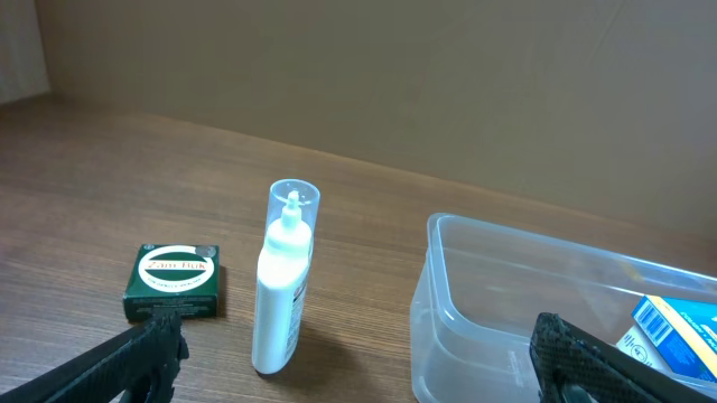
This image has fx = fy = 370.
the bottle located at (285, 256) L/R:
left
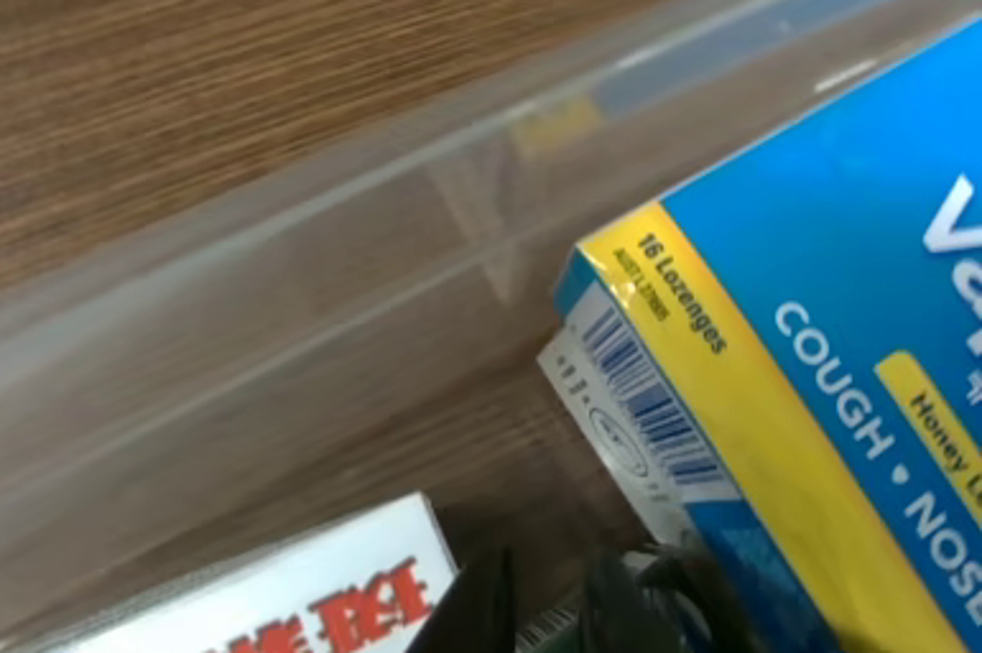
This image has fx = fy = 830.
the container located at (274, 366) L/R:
left
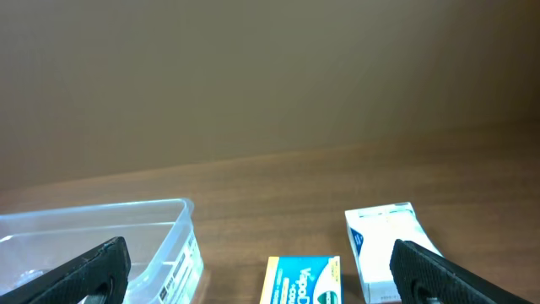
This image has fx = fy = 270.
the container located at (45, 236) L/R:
left
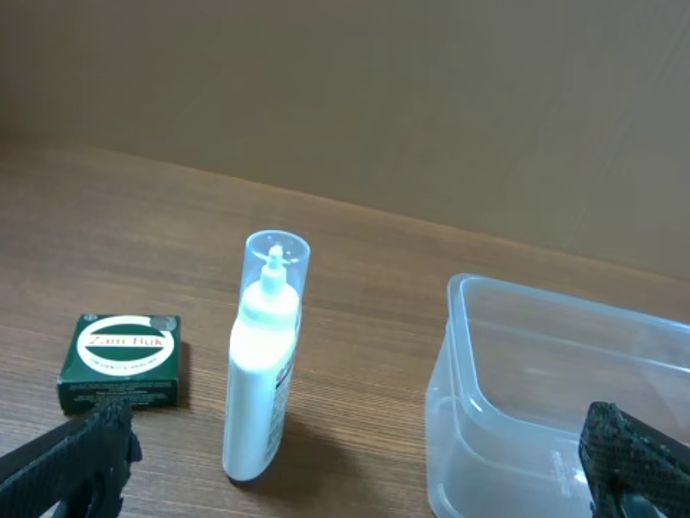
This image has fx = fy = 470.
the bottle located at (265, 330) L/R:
left
